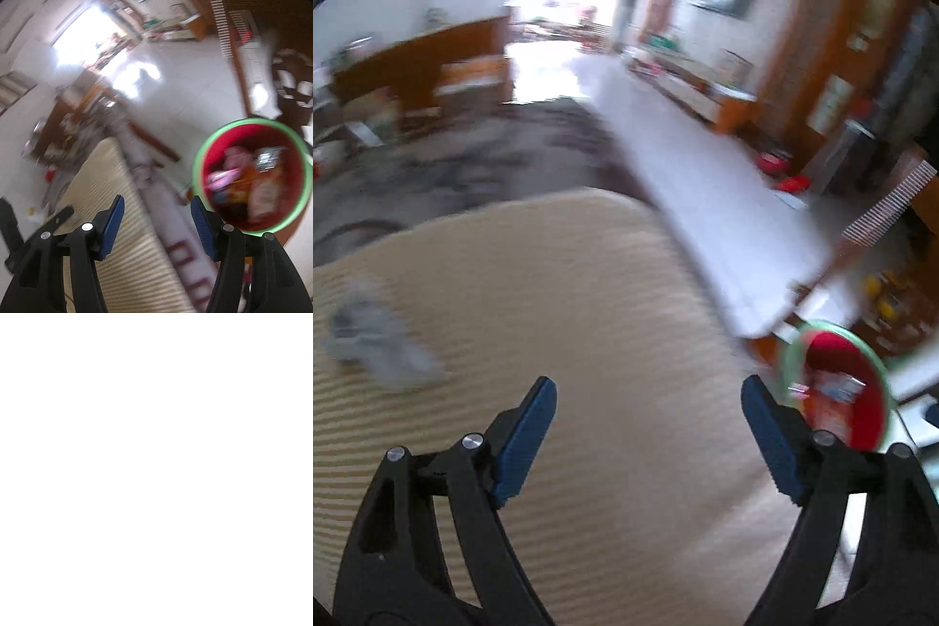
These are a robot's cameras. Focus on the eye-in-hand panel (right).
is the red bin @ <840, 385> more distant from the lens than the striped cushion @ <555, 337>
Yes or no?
yes
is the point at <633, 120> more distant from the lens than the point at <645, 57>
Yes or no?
no
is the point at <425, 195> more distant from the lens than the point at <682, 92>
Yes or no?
no
